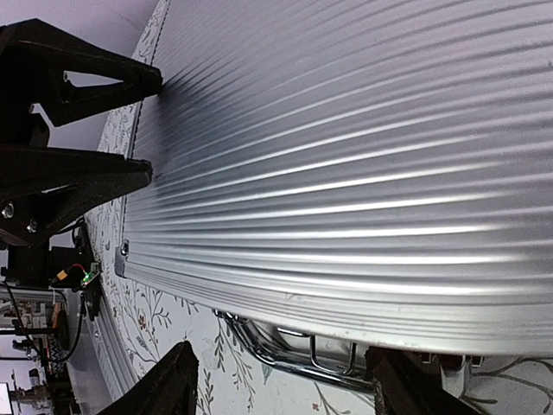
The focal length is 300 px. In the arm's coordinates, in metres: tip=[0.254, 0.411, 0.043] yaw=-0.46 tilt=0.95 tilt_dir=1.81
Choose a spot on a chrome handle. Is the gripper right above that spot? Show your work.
Chrome handle: pixel (276, 350)
Where the gripper would land: (334, 338)
Offset right in the picture ≈ -0.030 m
Offset up in the picture ≈ -0.008 m
Picture right, in the arm's axes = (cos(yaw), sin(yaw)) = (cos(-0.46), sin(-0.46)) = (0.896, -0.444)
Picture up, in the arm's axes = (-sin(yaw), cos(yaw)) = (0.444, 0.896)
Move = offset right × picture right + offset up × picture up = -0.030 × (0.896, -0.444) + (-0.008) × (0.444, 0.896) = (-0.030, 0.006) m
New position = tip + move = (0.254, 0.411) + (-0.030, 0.006) = (0.224, 0.417) m
Length of the move = √((-0.030)² + 0.006²) = 0.031 m
Lined up (within 0.02 m)? 0.031 ≥ 0.02, so no
